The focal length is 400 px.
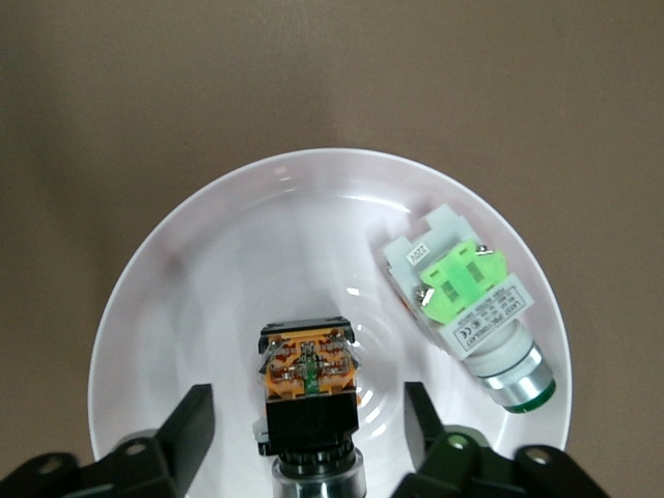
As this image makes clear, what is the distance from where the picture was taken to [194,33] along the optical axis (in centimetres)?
16.8

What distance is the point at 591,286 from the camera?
18.1 cm

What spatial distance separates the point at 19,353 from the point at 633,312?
0.264 meters

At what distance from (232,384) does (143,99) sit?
0.407 feet

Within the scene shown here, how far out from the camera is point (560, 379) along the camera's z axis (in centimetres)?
15.8

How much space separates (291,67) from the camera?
0.563ft

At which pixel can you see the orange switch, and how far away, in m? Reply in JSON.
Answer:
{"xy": [307, 372], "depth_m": 0.143}

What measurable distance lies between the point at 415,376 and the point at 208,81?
0.152m

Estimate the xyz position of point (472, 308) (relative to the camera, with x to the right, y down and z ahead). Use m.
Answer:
(0.050, 0.021, 0.146)

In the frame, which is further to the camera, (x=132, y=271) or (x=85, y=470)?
(x=132, y=271)

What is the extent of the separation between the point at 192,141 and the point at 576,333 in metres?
0.188

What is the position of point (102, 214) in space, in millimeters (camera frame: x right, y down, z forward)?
(-95, -15, 163)

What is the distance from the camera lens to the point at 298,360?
0.143 m

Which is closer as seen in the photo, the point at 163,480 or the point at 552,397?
the point at 163,480

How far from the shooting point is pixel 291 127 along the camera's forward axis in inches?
6.73

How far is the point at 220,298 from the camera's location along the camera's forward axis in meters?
0.164

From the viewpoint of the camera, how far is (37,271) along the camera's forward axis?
161mm
